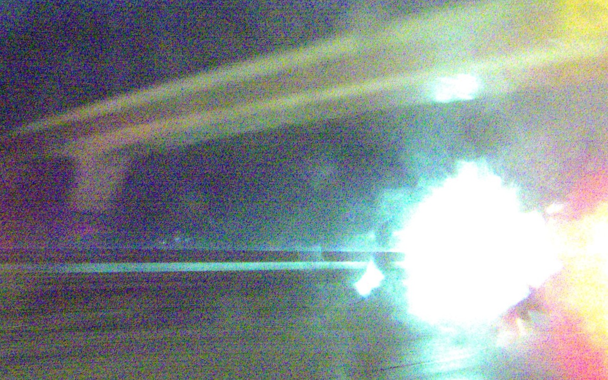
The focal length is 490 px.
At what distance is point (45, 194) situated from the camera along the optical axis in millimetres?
33417

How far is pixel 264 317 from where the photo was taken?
900 centimetres

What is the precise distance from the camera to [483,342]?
7.29m

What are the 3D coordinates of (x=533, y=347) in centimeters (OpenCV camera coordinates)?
(322, 215, 696)

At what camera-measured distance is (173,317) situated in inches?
359

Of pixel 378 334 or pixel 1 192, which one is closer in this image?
pixel 378 334

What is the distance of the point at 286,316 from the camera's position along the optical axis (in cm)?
887

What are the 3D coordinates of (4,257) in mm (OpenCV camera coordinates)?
(-6256, 1341, 9800)

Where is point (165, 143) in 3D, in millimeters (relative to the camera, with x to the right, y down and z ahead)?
(-7078, -2290, 24893)

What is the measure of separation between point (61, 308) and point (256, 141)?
24.9m

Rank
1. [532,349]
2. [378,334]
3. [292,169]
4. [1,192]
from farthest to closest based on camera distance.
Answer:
1. [292,169]
2. [1,192]
3. [378,334]
4. [532,349]

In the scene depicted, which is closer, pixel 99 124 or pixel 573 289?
pixel 573 289

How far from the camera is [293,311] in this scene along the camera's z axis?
35.4ft

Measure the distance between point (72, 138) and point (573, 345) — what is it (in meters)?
26.9

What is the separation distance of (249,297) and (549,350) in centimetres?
585

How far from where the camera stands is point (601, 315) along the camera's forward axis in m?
10.2

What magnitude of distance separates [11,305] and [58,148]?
22.8 metres

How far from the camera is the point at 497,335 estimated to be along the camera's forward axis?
7743mm

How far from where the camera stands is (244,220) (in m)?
33.2

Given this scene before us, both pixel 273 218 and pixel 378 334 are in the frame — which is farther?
pixel 273 218

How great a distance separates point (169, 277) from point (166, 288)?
0.34m

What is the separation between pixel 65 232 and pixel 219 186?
40.1 ft

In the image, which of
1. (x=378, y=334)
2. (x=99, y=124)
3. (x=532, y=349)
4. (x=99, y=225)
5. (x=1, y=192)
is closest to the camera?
(x=532, y=349)
